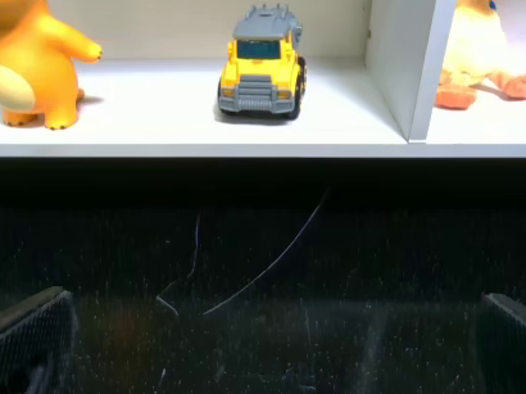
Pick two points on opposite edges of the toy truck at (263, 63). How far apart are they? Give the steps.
Real size ≈ 7.9 cm
Edge pixels: (260, 110), (267, 8)
Size in pixels = √((267 - 260)² + (110 - 8)²) = 102 px
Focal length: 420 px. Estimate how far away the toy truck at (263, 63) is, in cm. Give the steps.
Distance = focal length × real size / size in pixels = 420 × 7.9 / 102 = 32.5 cm
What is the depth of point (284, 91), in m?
0.305
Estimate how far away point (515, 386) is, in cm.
7.8
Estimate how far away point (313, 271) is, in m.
0.325
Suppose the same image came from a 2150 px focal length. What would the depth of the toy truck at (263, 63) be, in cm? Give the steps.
Distance = focal length × real size / size in pixels = 2150 × 7.9 / 102 = 166.5 cm
